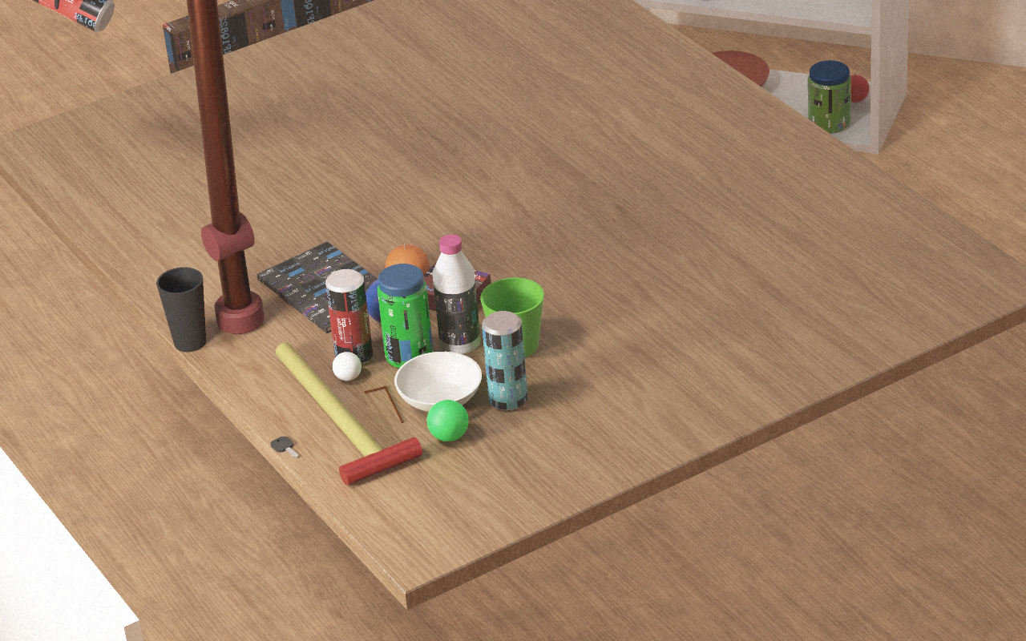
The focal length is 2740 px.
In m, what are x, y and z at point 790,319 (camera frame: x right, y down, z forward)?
(0.387, -0.002, 3.814)

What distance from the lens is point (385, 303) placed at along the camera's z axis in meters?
3.72

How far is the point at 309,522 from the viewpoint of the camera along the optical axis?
477.6 cm

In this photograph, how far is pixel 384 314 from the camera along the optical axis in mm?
3733

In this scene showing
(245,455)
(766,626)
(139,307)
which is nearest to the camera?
(139,307)

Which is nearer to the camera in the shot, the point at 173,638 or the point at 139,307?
the point at 139,307

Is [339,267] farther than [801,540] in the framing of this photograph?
No

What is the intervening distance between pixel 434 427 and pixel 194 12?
62.7 centimetres

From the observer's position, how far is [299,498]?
15.853 ft

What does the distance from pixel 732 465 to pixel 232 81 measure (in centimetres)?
112.7

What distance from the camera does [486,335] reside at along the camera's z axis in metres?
3.62

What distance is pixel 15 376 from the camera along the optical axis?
204.12 inches

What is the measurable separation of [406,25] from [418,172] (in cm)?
45.8

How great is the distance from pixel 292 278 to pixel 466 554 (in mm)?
672

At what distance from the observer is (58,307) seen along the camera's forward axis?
17.595 ft

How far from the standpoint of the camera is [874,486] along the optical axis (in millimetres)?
4753

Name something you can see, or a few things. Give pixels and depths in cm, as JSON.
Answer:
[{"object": "hammer", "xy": [349, 424], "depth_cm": 364.8}]

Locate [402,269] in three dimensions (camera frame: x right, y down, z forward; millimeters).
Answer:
(-150, -69, 3732)
